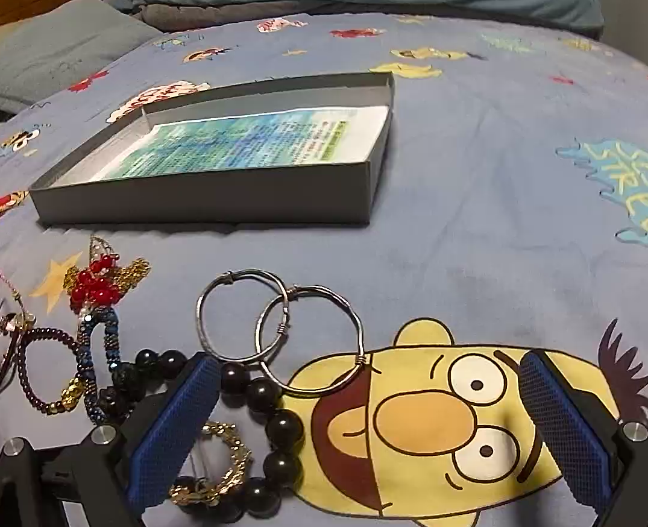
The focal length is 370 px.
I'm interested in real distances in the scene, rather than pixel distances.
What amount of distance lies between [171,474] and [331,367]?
0.084 metres

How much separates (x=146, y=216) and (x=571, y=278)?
0.250 metres

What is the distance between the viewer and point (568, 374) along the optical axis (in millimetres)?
120

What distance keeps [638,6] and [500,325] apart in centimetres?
249.7

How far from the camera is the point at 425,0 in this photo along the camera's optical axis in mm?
923

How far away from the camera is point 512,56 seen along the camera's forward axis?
51.3 centimetres

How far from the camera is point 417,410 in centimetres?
13.0

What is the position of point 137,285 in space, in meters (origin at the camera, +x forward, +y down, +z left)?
(0.191, 0.013, 0.105)

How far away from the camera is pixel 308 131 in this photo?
0.303m

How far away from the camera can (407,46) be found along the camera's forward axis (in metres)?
0.579

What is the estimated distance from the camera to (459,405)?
0.128m

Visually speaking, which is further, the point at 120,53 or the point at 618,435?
the point at 120,53

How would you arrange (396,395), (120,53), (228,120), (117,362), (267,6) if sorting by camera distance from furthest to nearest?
(267,6) → (120,53) → (228,120) → (117,362) → (396,395)

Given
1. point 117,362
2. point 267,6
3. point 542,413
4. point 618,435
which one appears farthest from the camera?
point 267,6

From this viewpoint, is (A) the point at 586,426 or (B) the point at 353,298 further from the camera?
(B) the point at 353,298

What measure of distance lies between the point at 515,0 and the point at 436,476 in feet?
4.191

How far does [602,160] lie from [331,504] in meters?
0.304

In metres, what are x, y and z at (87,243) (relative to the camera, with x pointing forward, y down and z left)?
(0.227, -0.013, 0.170)

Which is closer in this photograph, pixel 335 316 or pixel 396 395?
pixel 396 395

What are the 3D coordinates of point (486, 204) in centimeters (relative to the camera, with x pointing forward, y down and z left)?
(20.1, -3.5, -9.4)

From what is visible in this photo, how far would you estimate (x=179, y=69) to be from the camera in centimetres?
62.9

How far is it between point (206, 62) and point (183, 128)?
378mm

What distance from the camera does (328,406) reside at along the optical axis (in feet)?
0.449
